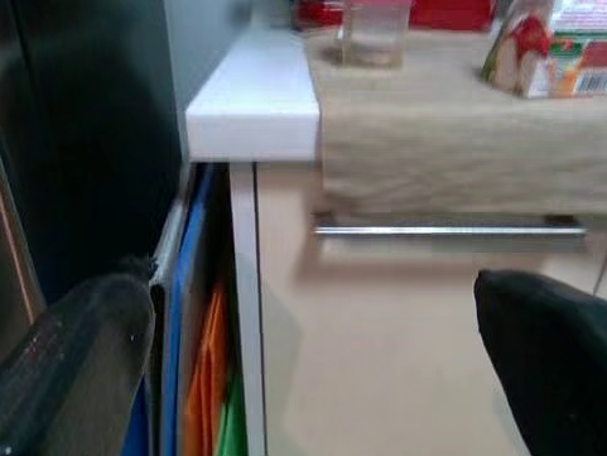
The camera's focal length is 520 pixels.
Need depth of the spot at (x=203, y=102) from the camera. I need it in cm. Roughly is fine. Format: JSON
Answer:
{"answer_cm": 38}
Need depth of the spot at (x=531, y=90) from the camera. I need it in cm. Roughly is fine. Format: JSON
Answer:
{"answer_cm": 38}
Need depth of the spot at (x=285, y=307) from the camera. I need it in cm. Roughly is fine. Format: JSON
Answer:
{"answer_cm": 47}
